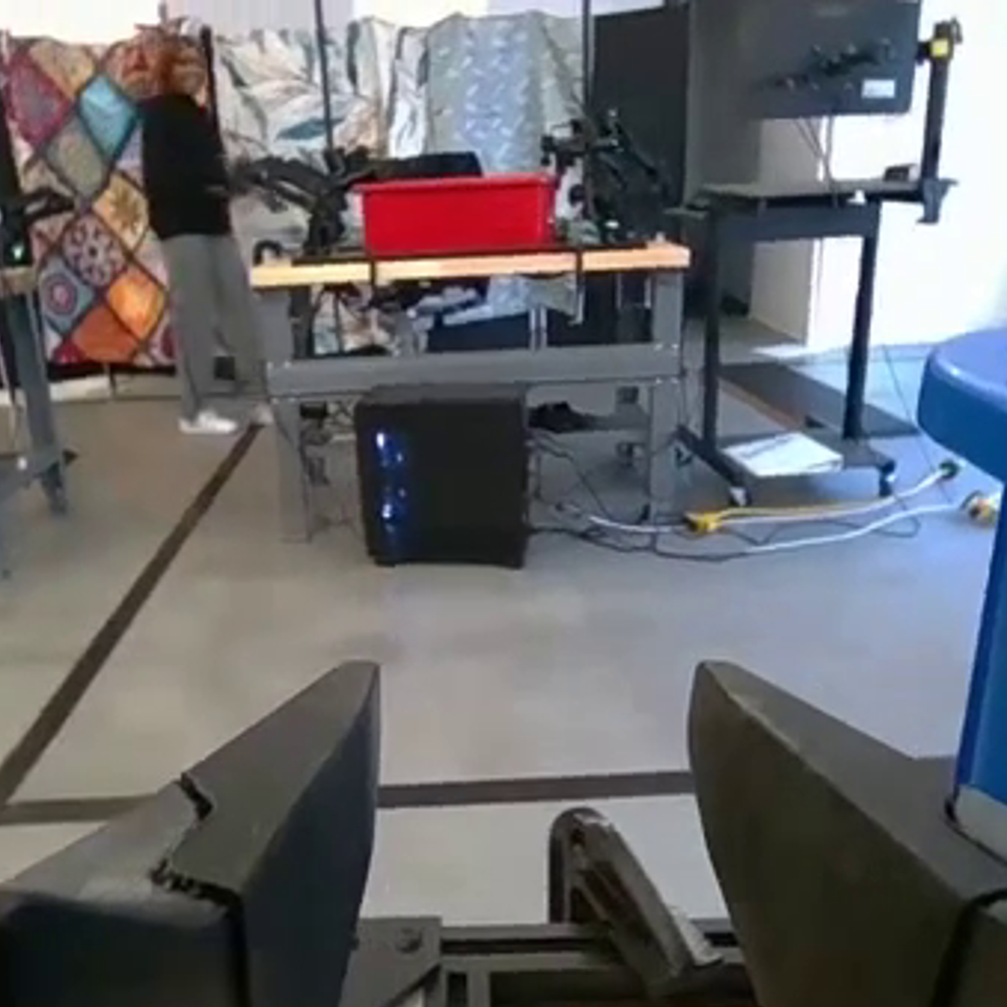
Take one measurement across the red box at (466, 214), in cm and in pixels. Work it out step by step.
Actual span ≈ 51.9 cm
Edges: (365, 220), (552, 210)
Span in pixels = √((552 - 365)² + (220 - 210)²) = 187 px
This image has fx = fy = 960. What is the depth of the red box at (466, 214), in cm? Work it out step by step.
Depth = focal length · actual span / span in pixels = 960 · 51.9 / 187 = 266.4 cm
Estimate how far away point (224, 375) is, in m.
4.880
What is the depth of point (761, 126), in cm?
294.9
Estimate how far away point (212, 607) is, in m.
2.570
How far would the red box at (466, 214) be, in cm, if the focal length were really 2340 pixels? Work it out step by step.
Depth = focal length · actual span / span in pixels = 2340 · 51.9 / 187 = 649.4 cm
